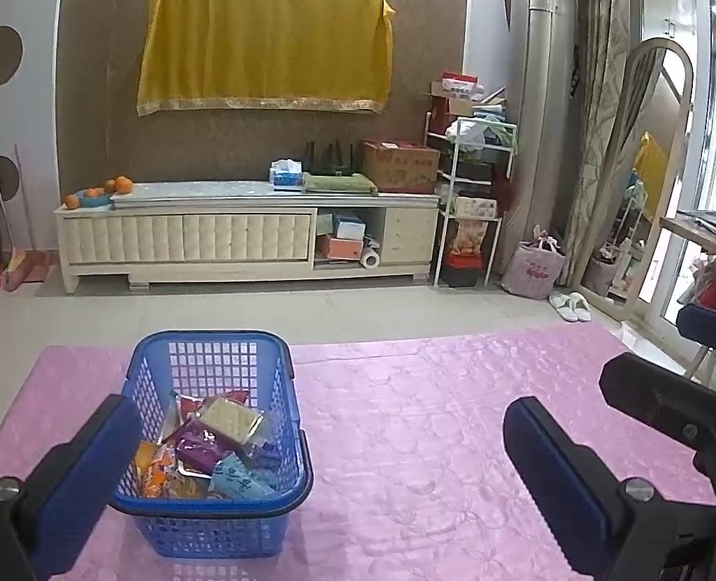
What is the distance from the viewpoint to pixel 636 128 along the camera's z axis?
5.828ft

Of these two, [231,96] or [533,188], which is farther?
[533,188]

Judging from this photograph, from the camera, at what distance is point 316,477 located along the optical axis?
46.1 centimetres

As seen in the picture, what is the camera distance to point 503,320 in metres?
1.75

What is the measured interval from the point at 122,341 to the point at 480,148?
1621 millimetres

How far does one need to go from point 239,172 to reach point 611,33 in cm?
191.1

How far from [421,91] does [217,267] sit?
1257 millimetres

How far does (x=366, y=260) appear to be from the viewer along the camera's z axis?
187.2 centimetres

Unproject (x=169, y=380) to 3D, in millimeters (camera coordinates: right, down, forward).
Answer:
(-225, 112, 477)

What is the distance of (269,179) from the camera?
74.69 inches

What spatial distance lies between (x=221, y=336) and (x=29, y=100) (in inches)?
70.49

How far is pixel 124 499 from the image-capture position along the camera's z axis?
0.26m

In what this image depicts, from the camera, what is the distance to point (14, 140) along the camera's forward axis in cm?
139.7

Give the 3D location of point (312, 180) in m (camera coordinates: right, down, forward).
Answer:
(-0.183, -0.446, 1.702)

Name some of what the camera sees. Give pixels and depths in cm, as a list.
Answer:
- snacks [208, 449]: 40.5 cm
- pink tablecloth [418, 501]: 44.3 cm
- blue basket [215, 522]: 29.1 cm

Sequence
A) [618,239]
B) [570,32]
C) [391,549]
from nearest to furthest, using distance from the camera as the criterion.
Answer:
[391,549], [570,32], [618,239]

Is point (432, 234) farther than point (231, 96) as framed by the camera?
Yes

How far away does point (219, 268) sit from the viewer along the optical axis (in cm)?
168.4
